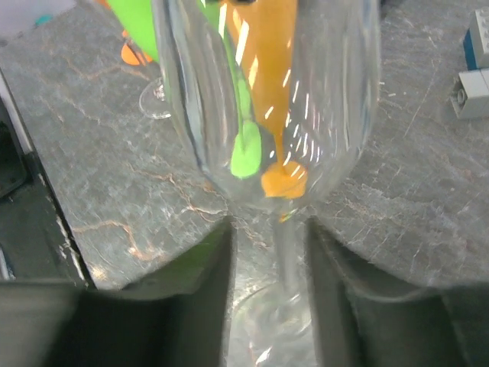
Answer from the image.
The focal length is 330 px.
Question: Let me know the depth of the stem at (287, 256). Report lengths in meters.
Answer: 0.280 m

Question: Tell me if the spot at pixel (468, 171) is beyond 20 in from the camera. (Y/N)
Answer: N

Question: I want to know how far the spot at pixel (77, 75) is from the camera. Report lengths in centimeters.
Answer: 48.6 cm

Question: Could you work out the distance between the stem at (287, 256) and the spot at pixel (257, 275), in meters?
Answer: 0.029 m

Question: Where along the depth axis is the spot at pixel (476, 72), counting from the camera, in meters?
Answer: 0.288 m

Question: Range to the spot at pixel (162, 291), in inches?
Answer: 2.8 in

